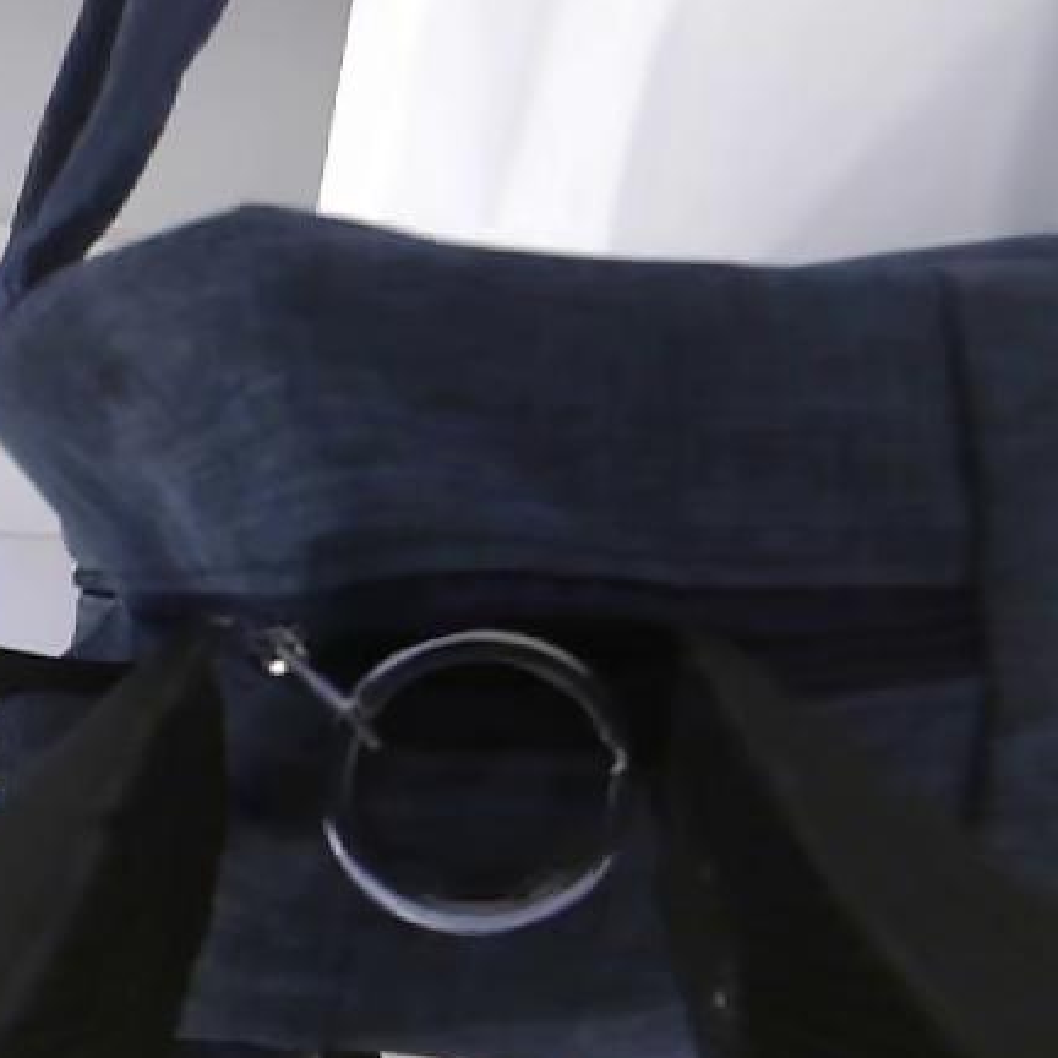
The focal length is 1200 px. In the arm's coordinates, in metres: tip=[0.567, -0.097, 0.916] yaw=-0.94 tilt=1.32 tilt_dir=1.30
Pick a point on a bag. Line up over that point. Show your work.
Bag: pixel (917, 478)
Where the gripper would land: (492, 715)
Offset right in the picture ≈ 0.015 m
Offset up in the picture ≈ 0.029 m
Picture right, in the arm's axes = (cos(yaw), sin(yaw)) = (cos(-0.94), sin(-0.94)) = (0.590, -0.808)
Picture up, in the arm's axes = (-sin(yaw), cos(yaw)) = (0.808, 0.590)
Move = offset right * picture right + offset up * picture up = 0.015 * (0.590, -0.808) + 0.029 * (0.808, 0.590) = (0.032, 0.005) m
Goal = tip + move = (0.567, -0.097) + (0.032, 0.005) = (0.599, -0.092) m
Distance to move = sqrt(0.032^2 + 0.005^2) = 0.032 m
Lined up to begin with (within 0.02 m)? 0.032 >= 0.02, so no
